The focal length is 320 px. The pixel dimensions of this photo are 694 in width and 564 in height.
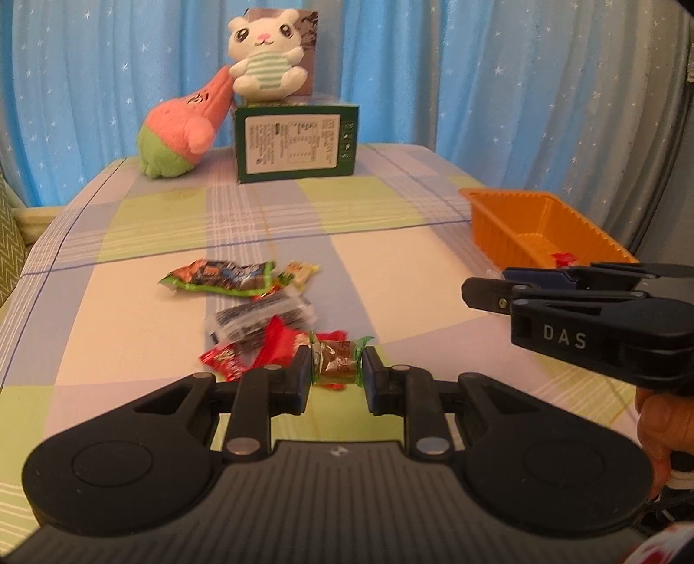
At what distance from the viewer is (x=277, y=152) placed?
48.1 centimetres

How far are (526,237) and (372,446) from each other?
486 mm

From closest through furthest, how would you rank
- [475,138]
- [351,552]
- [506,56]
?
[351,552]
[506,56]
[475,138]

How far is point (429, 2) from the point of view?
21.11 inches

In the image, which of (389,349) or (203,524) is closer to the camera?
(203,524)

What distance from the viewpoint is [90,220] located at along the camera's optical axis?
0.377m

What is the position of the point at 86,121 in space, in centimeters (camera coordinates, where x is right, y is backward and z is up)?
(-80.1, -70.7, 48.7)

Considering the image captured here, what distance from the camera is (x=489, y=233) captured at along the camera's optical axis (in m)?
0.359

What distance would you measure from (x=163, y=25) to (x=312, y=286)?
0.804m

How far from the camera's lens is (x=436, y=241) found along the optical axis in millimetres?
404

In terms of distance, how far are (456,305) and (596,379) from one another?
0.175 m

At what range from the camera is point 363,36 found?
0.657 metres

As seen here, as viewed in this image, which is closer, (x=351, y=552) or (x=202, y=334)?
(x=351, y=552)

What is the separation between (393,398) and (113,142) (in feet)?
3.516

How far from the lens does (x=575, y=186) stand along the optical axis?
0.877 meters

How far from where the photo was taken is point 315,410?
0.699 ft

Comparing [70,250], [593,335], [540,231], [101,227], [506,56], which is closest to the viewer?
[593,335]

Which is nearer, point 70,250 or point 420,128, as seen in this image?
point 70,250

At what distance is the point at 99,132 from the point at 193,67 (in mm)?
383

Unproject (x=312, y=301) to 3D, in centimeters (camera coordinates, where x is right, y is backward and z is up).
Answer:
(-2.3, -30.1, -2.5)

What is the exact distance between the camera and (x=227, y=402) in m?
0.090

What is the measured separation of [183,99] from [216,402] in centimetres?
59.6

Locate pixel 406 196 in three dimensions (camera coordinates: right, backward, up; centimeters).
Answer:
(10.8, -49.9, 12.5)
